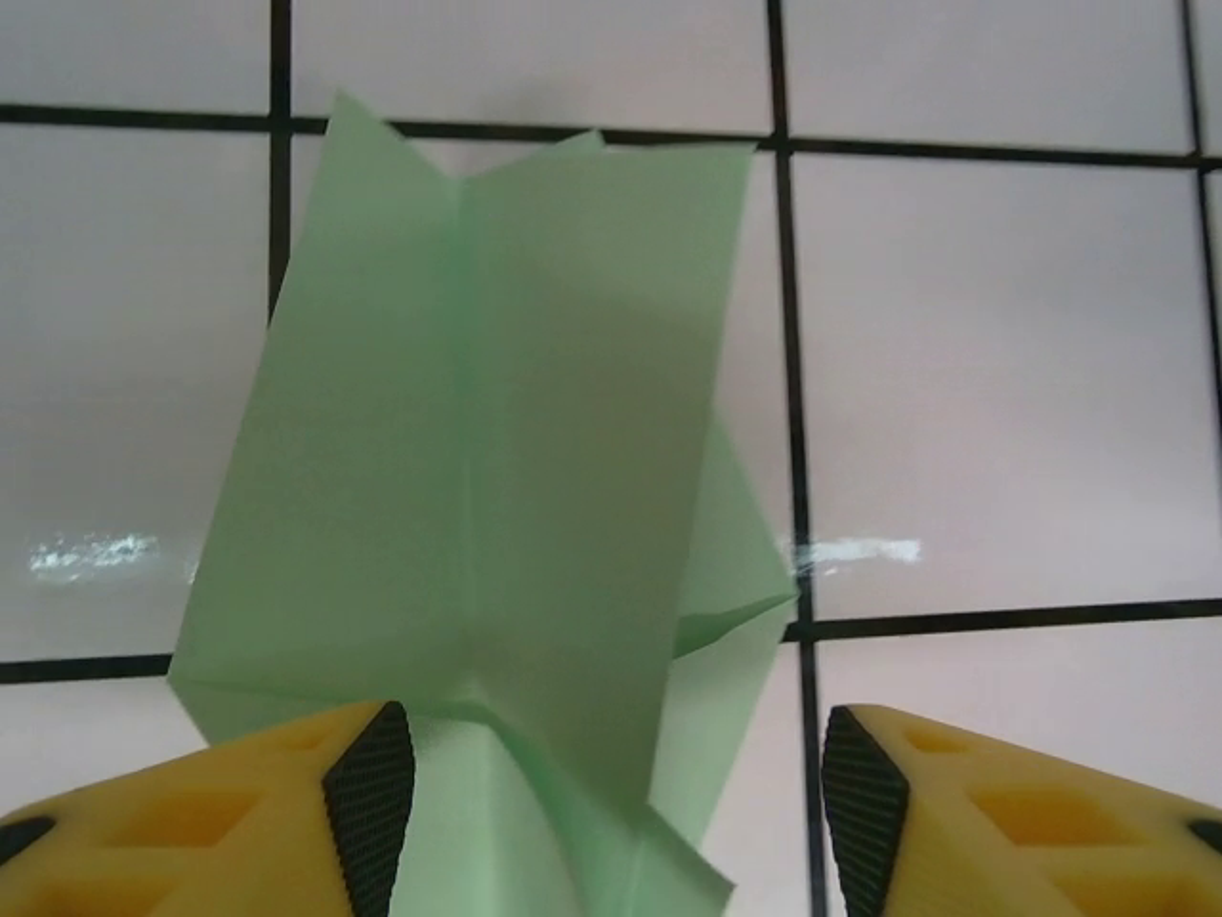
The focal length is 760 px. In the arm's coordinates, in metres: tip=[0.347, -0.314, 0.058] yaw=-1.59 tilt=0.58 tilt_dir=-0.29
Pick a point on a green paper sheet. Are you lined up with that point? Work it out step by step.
Green paper sheet: at (489, 524)
Spot straight below the gripper: (570, 668)
Gap right in the picture ≈ -0.016 m
Gap up in the picture ≈ 0.027 m
Picture right, in the arm's axes = (cos(yaw), sin(yaw)) = (cos(-1.59), sin(-1.59)) = (-0.019, -1.000)
Picture up, in the arm's axes = (-sin(yaw), cos(yaw)) = (1.000, -0.019)
Move = gap right * picture right + gap up * picture up = -0.016 * (-0.019, -1.000) + 0.027 * (1.000, -0.019) = (0.027, 0.015) m
Target = tip + move = (0.347, -0.314) + (0.027, 0.015) = (0.374, -0.299) m
Distance to move = sqrt(0.027^2 + 0.015^2) = 0.031 m
Lined up (within 0.02 m)? 0.031 >= 0.02, so no
